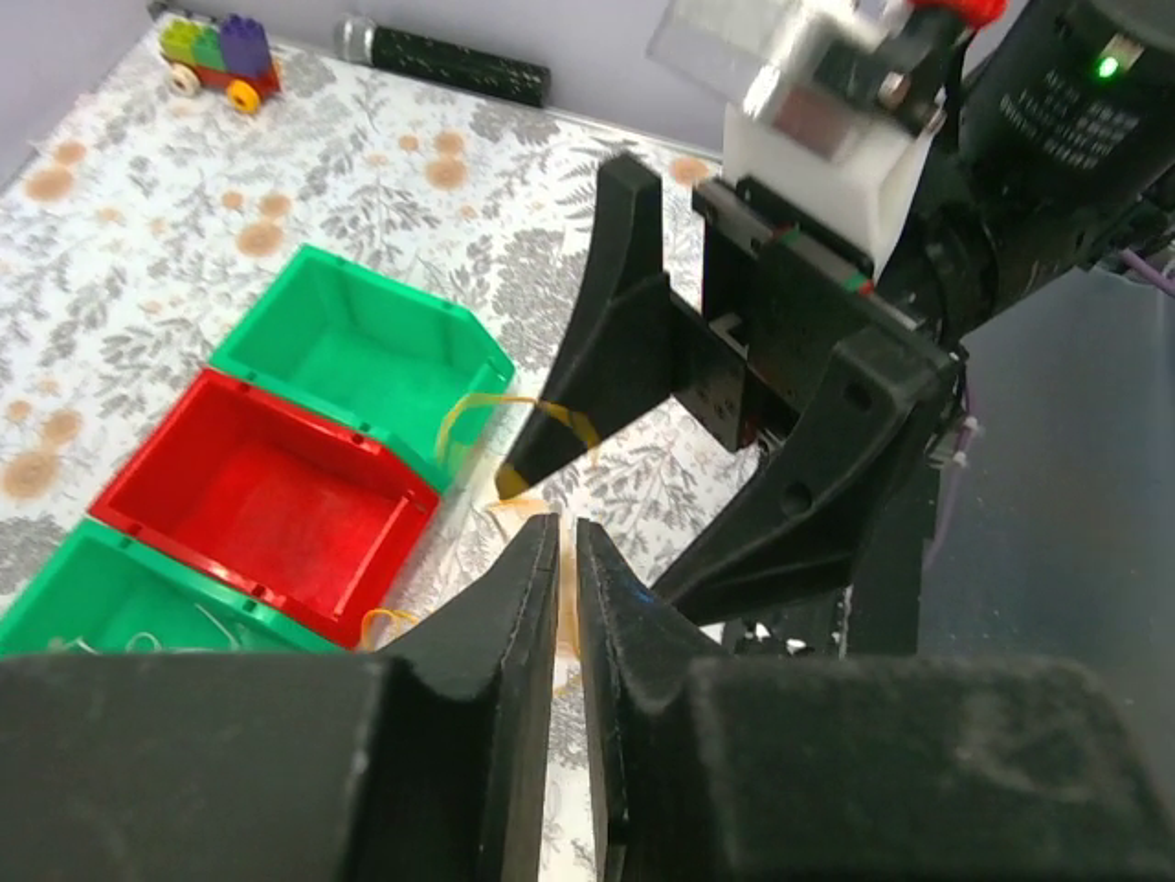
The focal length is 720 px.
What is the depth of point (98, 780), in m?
0.031
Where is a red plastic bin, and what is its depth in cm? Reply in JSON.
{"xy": [296, 509], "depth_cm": 53.1}
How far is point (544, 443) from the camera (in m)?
0.256
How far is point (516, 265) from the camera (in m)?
0.648
